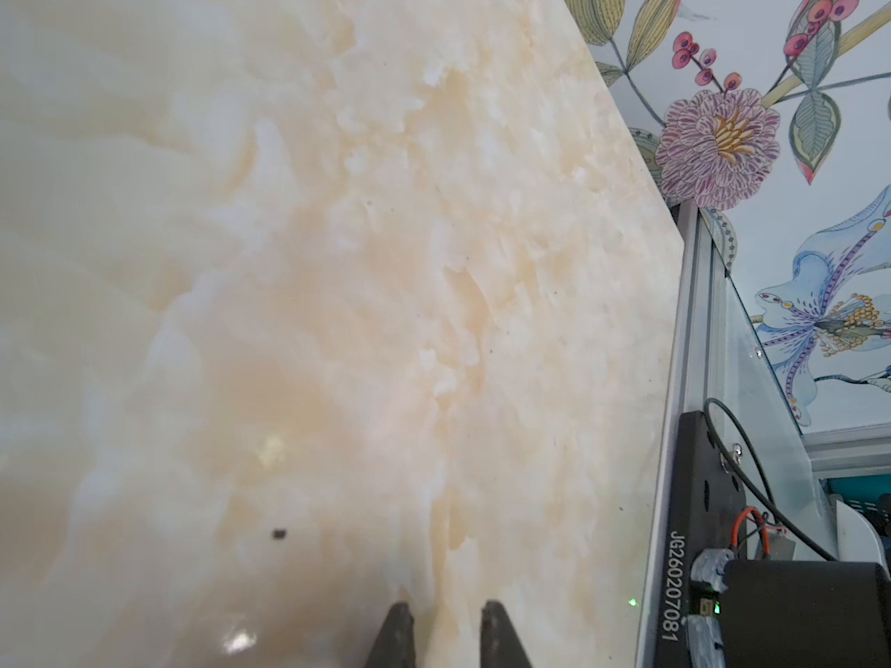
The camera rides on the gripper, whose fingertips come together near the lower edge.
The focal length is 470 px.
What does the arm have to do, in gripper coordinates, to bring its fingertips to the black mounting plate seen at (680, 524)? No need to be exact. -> Right: 10 cm, then down: 6 cm, then forward: 9 cm
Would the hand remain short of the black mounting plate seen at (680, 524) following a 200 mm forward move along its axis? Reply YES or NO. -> NO
